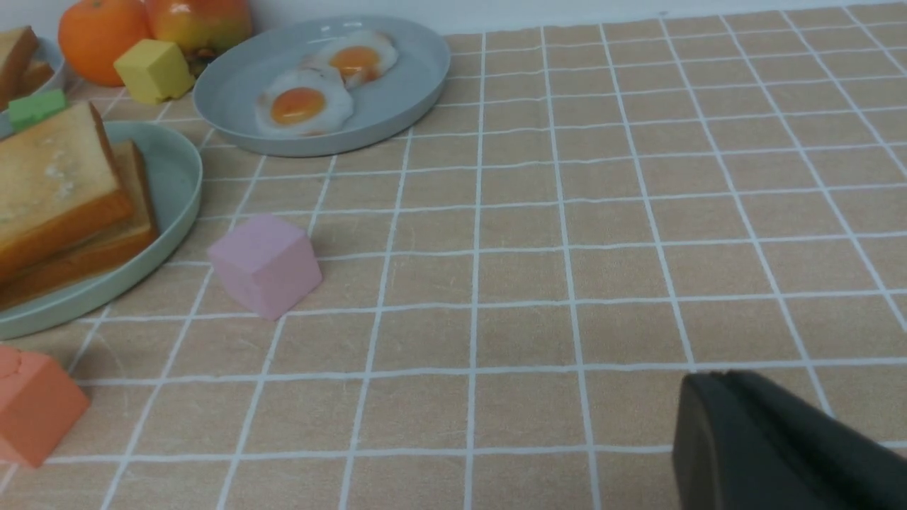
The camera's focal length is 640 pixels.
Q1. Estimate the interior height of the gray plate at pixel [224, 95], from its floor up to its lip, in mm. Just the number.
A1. 19

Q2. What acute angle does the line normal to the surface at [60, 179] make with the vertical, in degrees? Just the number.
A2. 8

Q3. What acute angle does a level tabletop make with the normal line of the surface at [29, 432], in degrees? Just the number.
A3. 0

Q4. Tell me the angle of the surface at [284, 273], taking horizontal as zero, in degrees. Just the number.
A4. 90

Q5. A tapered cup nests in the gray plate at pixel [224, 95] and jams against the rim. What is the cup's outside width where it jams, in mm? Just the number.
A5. 163

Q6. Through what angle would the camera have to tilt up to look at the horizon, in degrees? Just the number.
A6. 42

